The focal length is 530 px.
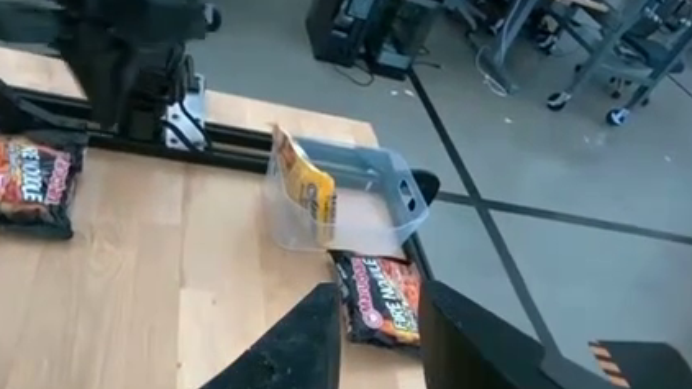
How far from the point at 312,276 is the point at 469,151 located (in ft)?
7.737

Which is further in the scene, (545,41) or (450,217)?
(545,41)

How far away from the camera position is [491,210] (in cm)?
250.7

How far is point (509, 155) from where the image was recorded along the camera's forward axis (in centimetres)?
300.5

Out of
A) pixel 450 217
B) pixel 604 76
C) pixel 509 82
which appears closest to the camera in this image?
pixel 450 217

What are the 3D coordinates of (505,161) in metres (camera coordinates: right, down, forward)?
(0.869, -0.176, 2.924)

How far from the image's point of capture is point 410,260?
2.323 feet

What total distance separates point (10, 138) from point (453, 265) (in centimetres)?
175.8

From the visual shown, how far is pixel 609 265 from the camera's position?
254.5 cm

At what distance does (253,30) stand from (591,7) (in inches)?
82.07

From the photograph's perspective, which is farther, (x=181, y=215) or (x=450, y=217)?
(x=450, y=217)

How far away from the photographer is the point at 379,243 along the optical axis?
0.708 meters

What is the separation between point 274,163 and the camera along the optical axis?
0.671m

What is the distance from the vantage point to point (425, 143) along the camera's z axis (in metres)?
2.749

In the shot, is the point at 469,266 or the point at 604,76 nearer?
the point at 469,266

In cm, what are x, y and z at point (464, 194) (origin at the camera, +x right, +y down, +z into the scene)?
(56.0, 0.2, 253.1)

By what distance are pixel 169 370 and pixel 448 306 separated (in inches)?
18.09

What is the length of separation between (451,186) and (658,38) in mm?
2625

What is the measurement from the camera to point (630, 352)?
212.9cm

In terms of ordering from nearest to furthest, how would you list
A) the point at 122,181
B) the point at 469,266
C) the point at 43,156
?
1. the point at 43,156
2. the point at 122,181
3. the point at 469,266

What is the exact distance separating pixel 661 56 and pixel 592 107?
556mm

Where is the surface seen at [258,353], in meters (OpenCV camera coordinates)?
(-0.012, 0.022, 0.071)

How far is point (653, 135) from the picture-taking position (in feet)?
13.491
